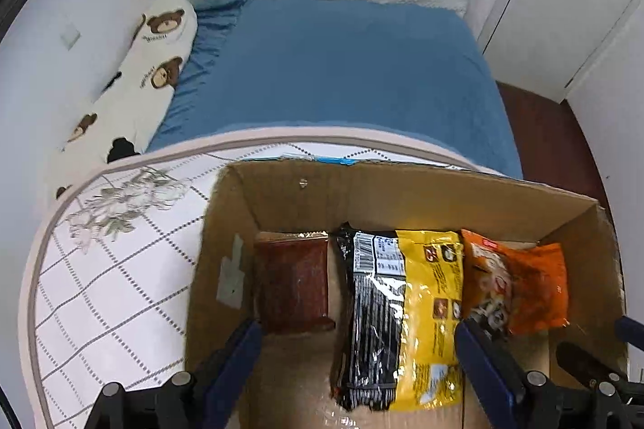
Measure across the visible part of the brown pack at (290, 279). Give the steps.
Real span ≈ 8.5 cm
Opposite edges: (288, 233), (294, 333)
Apparent span = sqrt((294 - 288)^2 + (333 - 233)^2) = 100 px
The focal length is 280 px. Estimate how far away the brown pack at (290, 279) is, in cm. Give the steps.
Depth = focal length * real span / apparent span = 280 * 8.5 / 100 = 23.8 cm
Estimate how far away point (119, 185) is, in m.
0.253
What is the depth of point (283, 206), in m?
0.200
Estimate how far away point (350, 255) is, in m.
0.213
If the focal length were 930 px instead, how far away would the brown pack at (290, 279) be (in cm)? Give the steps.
Depth = focal length * real span / apparent span = 930 * 8.5 / 100 = 79.0 cm
